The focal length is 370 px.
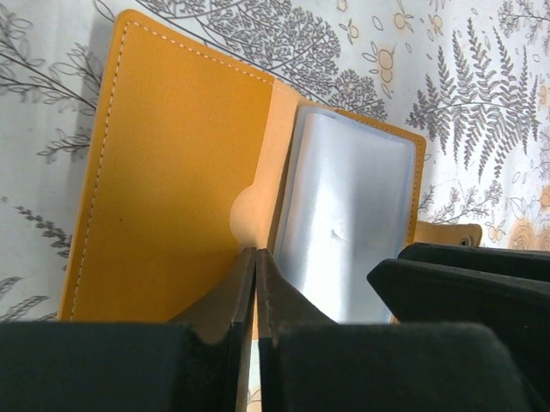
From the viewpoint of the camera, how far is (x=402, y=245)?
17.4 centimetres

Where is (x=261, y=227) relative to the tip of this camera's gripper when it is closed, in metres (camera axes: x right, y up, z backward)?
(0.002, 0.012, 0.002)

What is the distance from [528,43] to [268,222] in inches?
10.18

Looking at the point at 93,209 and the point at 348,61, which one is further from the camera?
the point at 348,61

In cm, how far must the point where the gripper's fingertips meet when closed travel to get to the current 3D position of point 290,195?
2.8

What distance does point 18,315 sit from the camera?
0.356 ft

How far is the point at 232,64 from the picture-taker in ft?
0.410

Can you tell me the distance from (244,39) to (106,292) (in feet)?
0.349

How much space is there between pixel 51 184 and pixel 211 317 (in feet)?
0.233

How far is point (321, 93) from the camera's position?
0.556 ft

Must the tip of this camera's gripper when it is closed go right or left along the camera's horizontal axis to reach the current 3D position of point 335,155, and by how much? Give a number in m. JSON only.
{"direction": "right", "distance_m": 0.032}

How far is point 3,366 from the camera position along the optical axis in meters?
0.030

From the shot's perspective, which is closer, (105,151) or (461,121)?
(105,151)

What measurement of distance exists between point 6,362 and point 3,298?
0.316 ft

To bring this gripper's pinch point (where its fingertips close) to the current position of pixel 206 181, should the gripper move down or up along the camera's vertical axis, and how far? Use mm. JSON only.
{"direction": "up", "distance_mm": 29}

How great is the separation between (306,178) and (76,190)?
0.273ft

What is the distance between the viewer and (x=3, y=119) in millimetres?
104

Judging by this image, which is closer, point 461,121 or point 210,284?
point 210,284

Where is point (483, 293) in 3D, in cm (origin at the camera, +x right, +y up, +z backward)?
(6.6, -2.8, -11.9)

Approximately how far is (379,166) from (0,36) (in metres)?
0.141

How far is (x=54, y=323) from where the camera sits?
33 millimetres

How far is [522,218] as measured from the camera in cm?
28.6

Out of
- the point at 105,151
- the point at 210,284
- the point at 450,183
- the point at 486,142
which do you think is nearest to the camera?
the point at 105,151

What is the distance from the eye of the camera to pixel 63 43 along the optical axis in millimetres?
111

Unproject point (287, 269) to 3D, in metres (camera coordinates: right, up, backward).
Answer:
(0.005, -0.026, -0.149)

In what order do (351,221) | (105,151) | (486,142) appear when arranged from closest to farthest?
(105,151), (351,221), (486,142)

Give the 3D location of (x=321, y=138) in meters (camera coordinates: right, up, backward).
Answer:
(0.019, 0.027, -0.150)
